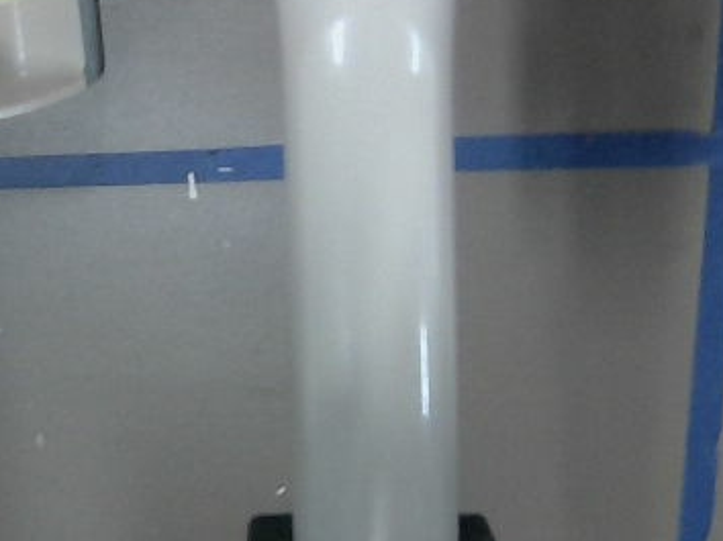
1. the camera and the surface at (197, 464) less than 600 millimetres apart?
Yes.
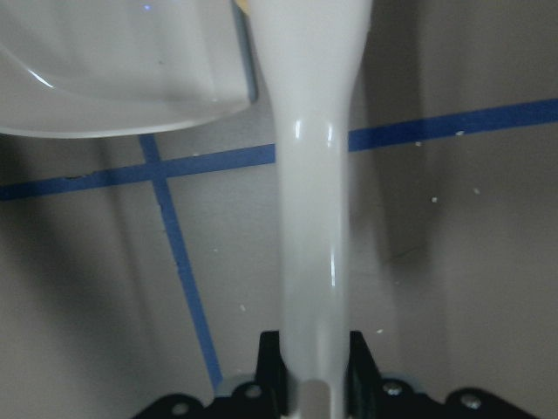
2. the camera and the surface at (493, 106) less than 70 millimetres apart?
No.
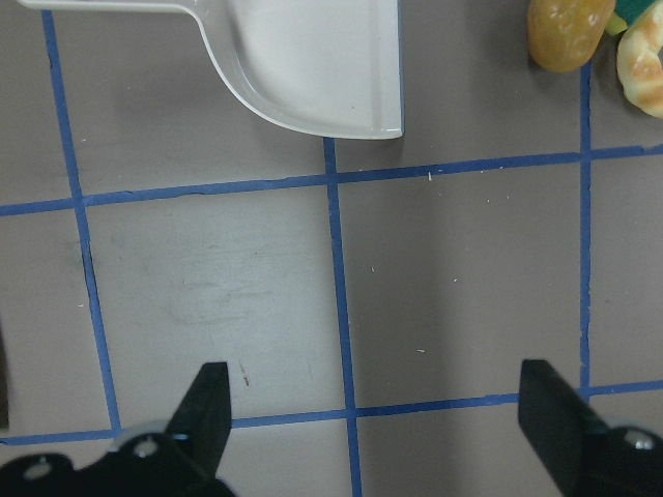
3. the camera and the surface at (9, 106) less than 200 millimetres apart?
No.
